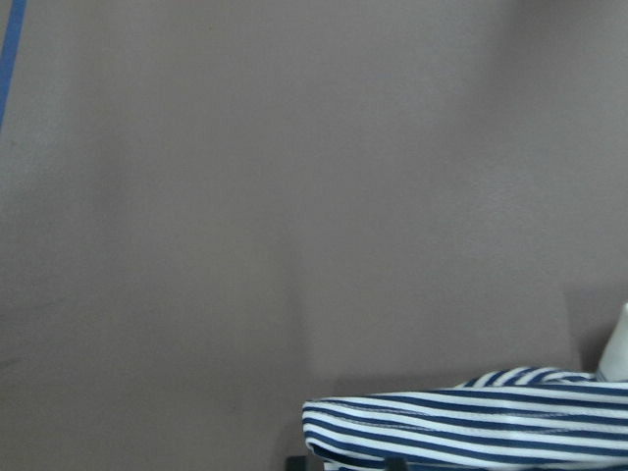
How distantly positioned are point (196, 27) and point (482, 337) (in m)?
0.24

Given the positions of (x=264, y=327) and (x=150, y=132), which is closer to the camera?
(x=264, y=327)

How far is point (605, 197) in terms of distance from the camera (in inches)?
9.79

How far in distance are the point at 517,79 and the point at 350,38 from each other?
0.10m

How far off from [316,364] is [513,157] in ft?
0.52

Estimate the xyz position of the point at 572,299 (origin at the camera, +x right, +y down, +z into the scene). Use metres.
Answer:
(0.130, 0.031, 0.229)

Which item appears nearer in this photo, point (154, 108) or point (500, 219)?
point (500, 219)

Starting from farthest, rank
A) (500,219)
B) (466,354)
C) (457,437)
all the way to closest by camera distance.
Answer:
(500,219) > (466,354) > (457,437)

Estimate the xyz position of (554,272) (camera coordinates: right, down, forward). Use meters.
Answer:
(0.123, 0.017, 0.234)

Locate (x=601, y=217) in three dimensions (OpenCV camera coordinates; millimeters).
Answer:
(154, -11, 244)

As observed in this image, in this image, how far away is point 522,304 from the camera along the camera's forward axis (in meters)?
0.23

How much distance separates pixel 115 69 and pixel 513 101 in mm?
237

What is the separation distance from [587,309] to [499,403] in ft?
0.26

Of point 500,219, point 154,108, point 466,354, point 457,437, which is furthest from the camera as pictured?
point 154,108

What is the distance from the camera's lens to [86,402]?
0.688ft

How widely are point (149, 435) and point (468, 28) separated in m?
0.29

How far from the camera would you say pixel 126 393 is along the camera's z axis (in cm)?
21.1

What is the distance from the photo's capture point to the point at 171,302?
0.23 meters

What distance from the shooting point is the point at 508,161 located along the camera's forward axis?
0.26 meters

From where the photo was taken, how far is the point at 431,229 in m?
0.24

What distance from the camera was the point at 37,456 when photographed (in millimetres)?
202

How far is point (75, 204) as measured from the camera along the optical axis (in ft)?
0.80

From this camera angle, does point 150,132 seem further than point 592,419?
Yes
